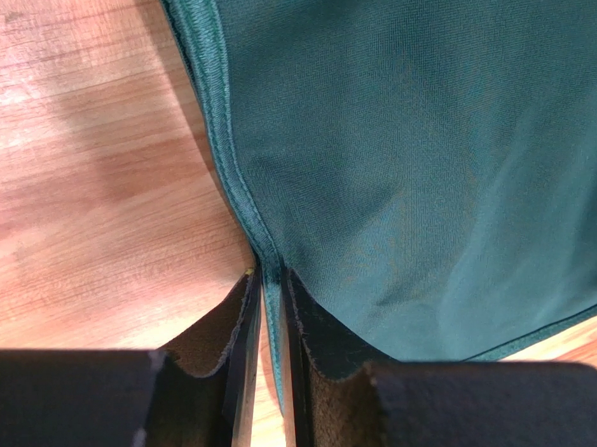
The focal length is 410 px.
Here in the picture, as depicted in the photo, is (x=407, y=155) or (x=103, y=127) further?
(x=407, y=155)

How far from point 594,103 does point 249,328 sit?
0.537 feet

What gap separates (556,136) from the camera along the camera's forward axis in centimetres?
17.1

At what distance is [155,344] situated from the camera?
0.493 feet

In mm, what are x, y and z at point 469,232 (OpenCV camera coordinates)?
(71, 4, 178)

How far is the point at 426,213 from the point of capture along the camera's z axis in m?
0.164

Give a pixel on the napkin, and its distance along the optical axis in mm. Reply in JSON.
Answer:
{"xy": [432, 137], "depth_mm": 147}

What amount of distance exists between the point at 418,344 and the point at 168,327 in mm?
126

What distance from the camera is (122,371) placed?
0.031m

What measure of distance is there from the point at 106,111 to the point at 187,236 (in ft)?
0.151

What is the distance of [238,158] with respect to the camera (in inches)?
4.95

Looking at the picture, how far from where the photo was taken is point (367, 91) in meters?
0.130

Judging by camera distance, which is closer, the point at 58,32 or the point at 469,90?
the point at 58,32

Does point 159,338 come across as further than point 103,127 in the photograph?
Yes

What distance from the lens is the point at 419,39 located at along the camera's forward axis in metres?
0.128

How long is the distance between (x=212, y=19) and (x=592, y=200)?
0.628 feet

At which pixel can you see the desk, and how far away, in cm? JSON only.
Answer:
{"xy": [2, 137], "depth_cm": 10.0}

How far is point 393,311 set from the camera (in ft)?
0.625

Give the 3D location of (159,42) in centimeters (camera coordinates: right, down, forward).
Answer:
(-3.6, -4.7, 10.4)
